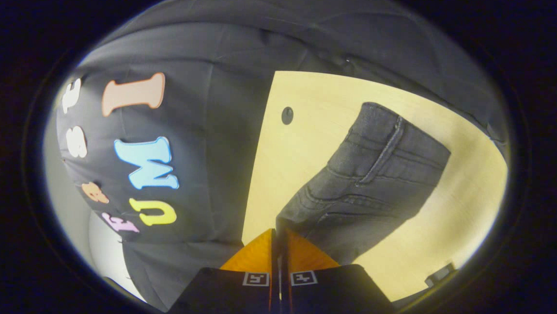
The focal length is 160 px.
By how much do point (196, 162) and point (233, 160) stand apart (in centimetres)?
17.9

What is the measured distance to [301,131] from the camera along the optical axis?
1.351 feet

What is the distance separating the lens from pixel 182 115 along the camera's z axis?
1.697 ft

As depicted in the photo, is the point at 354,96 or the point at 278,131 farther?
the point at 278,131

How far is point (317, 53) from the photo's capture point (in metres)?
0.571

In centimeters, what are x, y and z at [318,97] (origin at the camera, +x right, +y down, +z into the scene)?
(9.8, -16.5, 34.7)

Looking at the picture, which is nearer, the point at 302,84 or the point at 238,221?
the point at 302,84

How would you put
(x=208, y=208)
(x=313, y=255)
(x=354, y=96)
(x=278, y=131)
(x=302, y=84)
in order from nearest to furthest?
(x=313, y=255), (x=354, y=96), (x=302, y=84), (x=278, y=131), (x=208, y=208)

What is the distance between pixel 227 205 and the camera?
2.925 ft

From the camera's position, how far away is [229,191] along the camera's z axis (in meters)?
0.838

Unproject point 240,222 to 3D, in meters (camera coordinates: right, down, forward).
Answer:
(-0.285, 0.554, 1.043)

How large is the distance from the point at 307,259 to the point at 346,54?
0.742 metres

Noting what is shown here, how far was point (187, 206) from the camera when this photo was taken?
0.777m

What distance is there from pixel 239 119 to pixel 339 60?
59.2 cm

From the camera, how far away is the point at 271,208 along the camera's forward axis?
0.586m

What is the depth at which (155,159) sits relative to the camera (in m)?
0.538

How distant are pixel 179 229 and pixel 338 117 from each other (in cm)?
124.0

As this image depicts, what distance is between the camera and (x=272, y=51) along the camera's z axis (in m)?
0.510

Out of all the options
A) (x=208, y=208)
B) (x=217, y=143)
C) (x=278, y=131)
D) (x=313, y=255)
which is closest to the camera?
(x=313, y=255)

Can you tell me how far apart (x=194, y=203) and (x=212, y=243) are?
2.342 feet

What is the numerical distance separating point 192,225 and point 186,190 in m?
0.423

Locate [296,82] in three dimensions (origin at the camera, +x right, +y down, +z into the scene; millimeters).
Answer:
(55, -252, 413)

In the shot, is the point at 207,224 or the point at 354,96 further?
the point at 207,224
